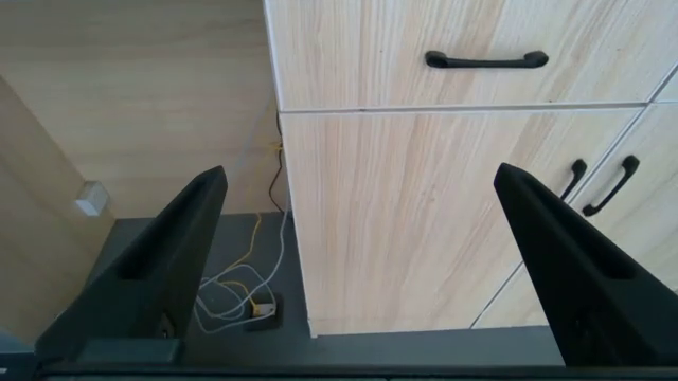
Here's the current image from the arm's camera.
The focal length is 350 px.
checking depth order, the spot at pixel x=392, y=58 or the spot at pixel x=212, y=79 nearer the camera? the spot at pixel x=392, y=58
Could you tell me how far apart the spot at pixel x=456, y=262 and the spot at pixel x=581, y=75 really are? ~40.3 centimetres
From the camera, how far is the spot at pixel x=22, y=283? ~89.3 centimetres
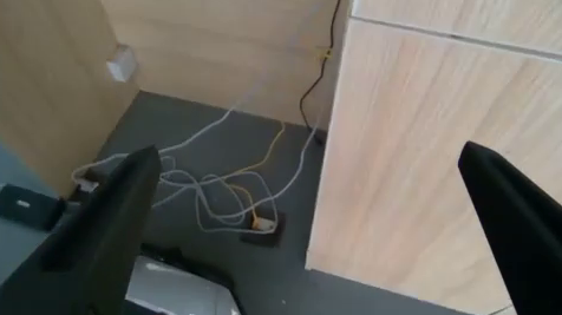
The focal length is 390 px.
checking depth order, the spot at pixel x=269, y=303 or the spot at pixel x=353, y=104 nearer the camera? the spot at pixel x=353, y=104
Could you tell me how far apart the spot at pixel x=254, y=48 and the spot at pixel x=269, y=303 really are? ~68.2 centimetres
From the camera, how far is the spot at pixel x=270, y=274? ~105.1 centimetres
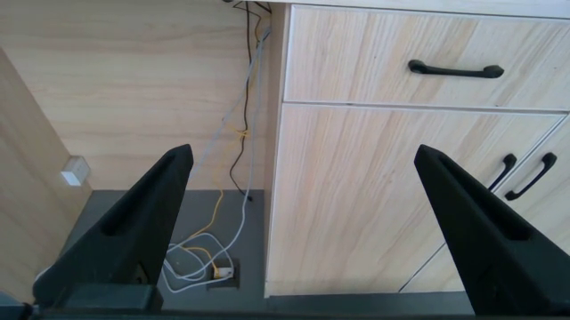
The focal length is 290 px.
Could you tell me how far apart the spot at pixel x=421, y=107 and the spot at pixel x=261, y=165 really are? ~81.2 centimetres
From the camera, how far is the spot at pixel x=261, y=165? ~118.8 centimetres
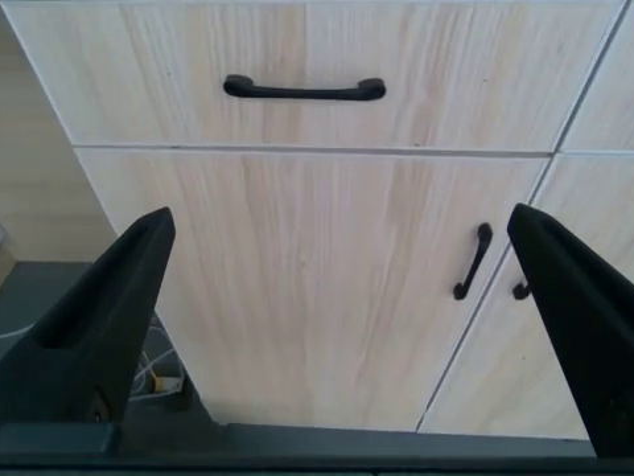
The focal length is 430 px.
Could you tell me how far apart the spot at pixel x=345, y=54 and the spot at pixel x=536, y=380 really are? ~63.5 centimetres
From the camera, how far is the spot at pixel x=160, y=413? ~105.4 centimetres
